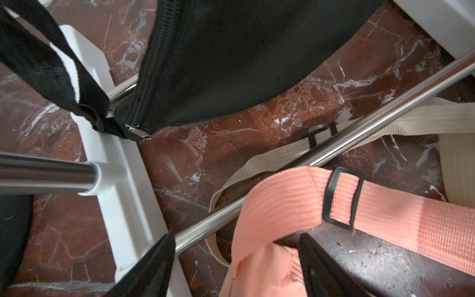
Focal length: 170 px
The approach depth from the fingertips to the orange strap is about 1.1 inches.
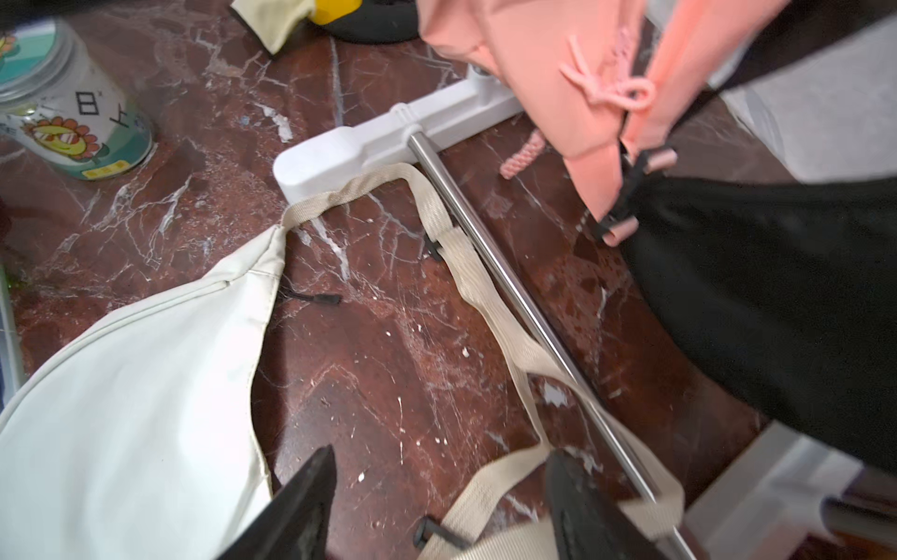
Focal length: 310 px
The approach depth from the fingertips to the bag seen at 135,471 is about 2.5 inches.
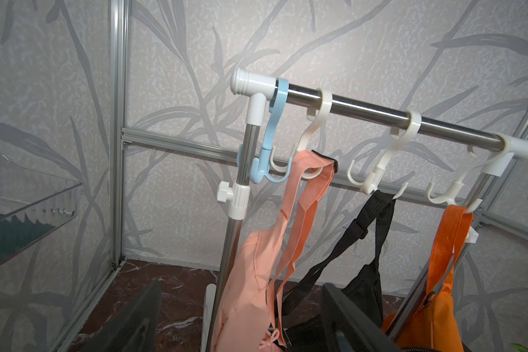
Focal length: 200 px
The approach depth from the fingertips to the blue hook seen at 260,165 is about 7.9 inches.
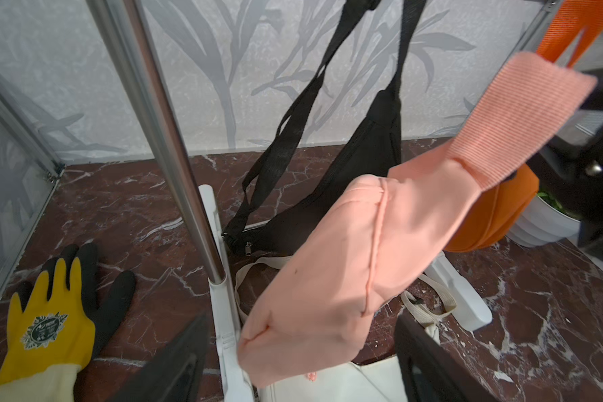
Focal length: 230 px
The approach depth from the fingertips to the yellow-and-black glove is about 4.9 inches.
